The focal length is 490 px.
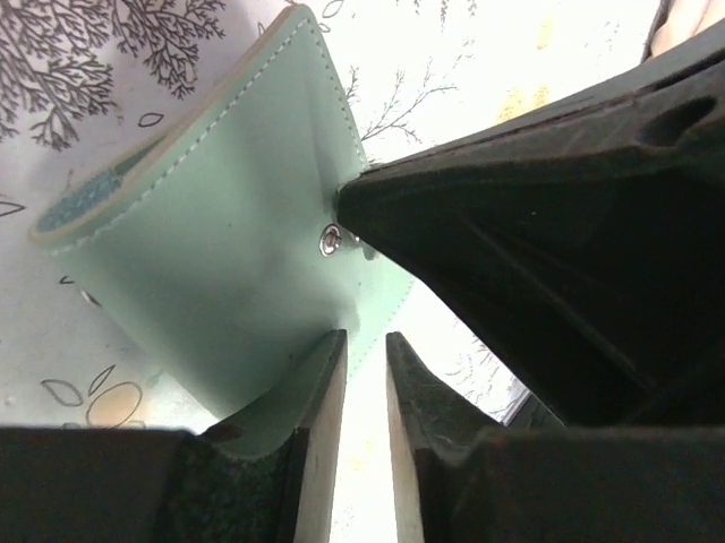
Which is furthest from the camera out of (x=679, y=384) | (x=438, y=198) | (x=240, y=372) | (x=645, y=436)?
(x=240, y=372)

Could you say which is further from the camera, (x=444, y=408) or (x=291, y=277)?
(x=291, y=277)

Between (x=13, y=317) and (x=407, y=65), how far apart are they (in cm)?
13.5

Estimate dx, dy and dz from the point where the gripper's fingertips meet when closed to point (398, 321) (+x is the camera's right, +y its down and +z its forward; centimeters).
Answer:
(1.4, 0.1, 6.0)

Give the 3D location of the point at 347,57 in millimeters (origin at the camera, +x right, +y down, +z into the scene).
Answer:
(-4, -63, 143)

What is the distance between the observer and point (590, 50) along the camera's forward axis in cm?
32.1

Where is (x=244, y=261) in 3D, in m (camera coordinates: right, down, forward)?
(-0.026, -0.002, 0.109)

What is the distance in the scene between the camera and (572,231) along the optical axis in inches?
3.19

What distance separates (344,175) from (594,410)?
0.080 meters

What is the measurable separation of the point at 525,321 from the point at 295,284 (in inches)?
2.22

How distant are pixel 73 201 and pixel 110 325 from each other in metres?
0.030

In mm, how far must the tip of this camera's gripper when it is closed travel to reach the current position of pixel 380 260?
25

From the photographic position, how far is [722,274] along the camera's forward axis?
6.8 cm

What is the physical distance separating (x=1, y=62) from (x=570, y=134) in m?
0.093

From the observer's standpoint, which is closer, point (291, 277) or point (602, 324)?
point (602, 324)

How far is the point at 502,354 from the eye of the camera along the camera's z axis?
105 mm

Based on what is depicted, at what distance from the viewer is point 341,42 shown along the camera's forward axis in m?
0.139

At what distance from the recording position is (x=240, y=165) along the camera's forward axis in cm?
10.0

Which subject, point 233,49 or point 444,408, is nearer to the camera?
point 444,408

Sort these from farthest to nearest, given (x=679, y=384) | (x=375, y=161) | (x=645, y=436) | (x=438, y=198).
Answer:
(x=375, y=161) → (x=438, y=198) → (x=679, y=384) → (x=645, y=436)

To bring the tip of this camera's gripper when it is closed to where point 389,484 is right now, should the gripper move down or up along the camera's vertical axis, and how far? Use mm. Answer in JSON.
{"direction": "down", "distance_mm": 90}

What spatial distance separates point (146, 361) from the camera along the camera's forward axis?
0.384 ft

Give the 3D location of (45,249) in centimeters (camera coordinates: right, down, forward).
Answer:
(-5.4, -0.4, 8.3)

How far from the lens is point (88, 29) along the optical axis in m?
0.089

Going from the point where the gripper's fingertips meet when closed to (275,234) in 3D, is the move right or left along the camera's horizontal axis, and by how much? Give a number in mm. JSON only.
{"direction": "left", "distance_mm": 21}

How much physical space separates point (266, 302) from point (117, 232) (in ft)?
0.134

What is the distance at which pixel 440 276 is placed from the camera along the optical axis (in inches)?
4.47
